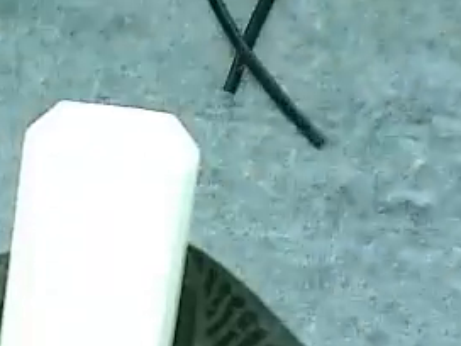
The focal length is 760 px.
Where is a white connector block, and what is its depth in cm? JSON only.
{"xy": [107, 173], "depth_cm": 10.9}
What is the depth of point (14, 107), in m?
0.304
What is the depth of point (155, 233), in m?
0.109
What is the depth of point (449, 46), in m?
0.261
